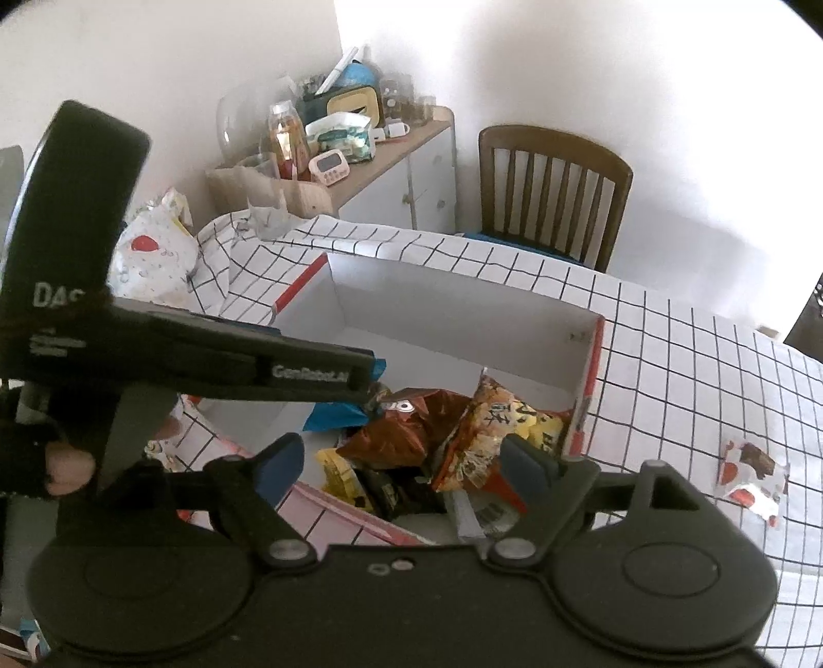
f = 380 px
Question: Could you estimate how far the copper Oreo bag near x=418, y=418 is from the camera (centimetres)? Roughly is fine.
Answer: Approximately 28 centimetres

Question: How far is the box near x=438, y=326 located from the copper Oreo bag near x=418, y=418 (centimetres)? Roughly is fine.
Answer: Approximately 12 centimetres

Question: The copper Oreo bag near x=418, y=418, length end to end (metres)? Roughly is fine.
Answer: Approximately 0.08 metres

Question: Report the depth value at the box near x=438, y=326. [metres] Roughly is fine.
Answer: Approximately 0.37 metres

